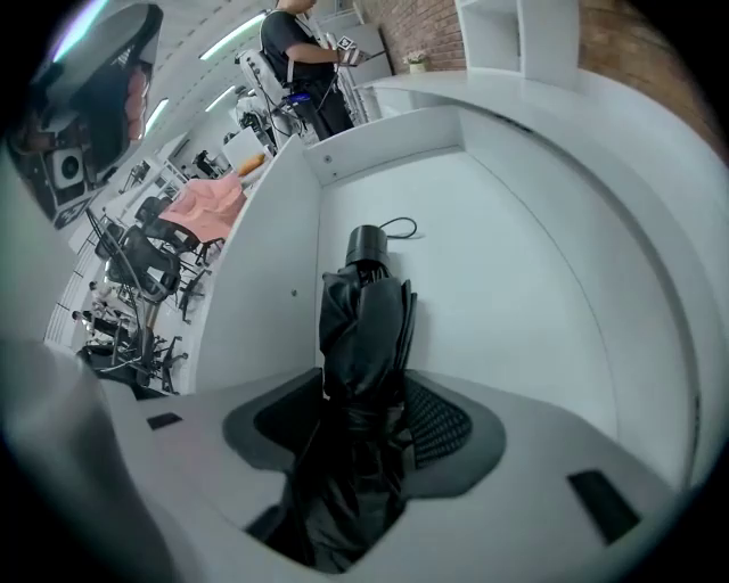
Please tell me the depth of the drawer floor at (501, 262) as seen from the camera. Measure in inches.
Answer: 5.7 inches
Depth of the point at (228, 170) from the viewer? Measure in inches.
Answer: 159.8 inches
What's the distance to the point at (240, 166) from the camera position? Measure in inches.
Answer: 58.4 inches
